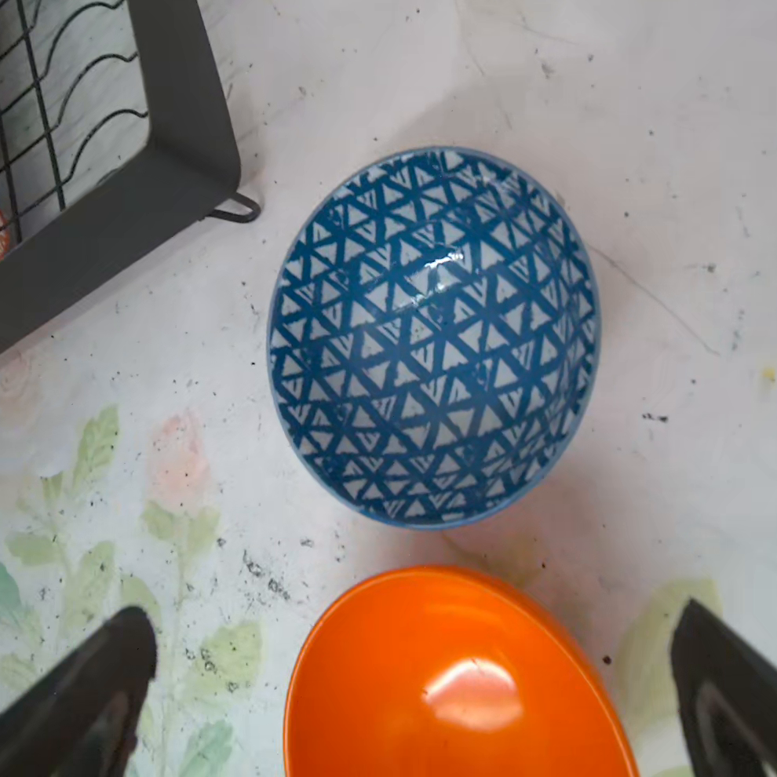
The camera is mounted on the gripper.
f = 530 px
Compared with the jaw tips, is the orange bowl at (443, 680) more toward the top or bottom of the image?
bottom
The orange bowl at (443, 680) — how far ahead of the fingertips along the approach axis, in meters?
0.061 m
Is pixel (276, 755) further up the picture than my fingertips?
no
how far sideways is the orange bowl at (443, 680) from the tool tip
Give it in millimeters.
right 14 mm
